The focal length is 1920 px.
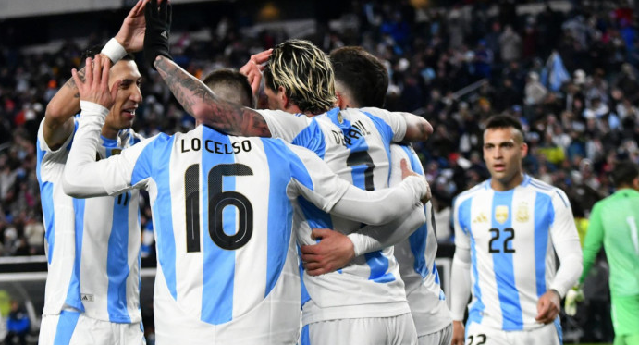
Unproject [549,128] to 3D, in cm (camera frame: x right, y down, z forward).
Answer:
(442, -85, 3684)

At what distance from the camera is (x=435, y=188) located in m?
33.9

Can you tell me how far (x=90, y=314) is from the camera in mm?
8571

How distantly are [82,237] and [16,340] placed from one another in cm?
1796

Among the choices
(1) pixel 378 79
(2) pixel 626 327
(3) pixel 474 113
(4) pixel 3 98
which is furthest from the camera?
(4) pixel 3 98

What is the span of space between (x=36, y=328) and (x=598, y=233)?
11748mm

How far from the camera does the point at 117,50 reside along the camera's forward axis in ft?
27.1

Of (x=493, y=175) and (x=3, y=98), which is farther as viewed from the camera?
(x=3, y=98)

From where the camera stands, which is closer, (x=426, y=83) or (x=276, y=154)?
(x=276, y=154)

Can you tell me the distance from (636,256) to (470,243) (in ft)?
12.5

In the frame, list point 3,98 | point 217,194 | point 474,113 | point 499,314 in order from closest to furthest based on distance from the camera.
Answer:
point 217,194 < point 499,314 < point 474,113 < point 3,98

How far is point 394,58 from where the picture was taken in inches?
1885

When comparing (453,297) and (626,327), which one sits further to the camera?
(626,327)

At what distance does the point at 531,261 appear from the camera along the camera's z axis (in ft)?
41.3

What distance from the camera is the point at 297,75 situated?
7767 millimetres

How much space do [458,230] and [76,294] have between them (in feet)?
17.1

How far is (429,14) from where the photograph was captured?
177 ft

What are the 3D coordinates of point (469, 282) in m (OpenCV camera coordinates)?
(1.03, 0.75, 13.14)

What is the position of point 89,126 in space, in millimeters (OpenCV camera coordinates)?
(-900, -181, 7506)

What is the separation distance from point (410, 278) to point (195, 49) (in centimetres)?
4733

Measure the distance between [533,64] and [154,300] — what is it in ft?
128

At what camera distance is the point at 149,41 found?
7.82 meters

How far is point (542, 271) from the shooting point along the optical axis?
12.6 m
